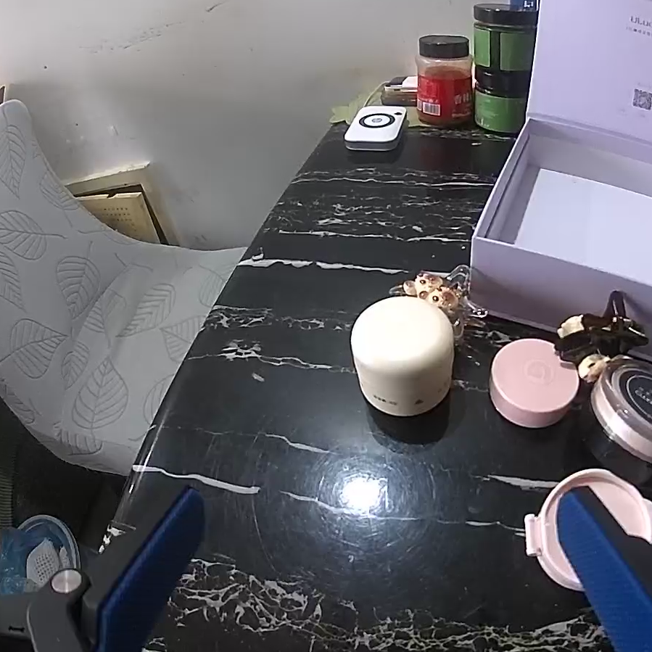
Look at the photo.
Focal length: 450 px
For someone facing the camera, would it be right to tell them the cream cylinder at <402, 339> is on their left compared to the pink compact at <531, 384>? Answer: No
To move the black lid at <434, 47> toward the middle of the image, do I slide it right or left? Answer: Left
Someone ordered these by distance from the lens, farthest first: the pink compact, then the black lid. Is that wrong or correct? Answer: Wrong
A robot ignoring depth compares the image sizes of the black lid and the pink compact. Would it underestimate or overestimate the true size of the pink compact relative to the black lid? Answer: Overestimate
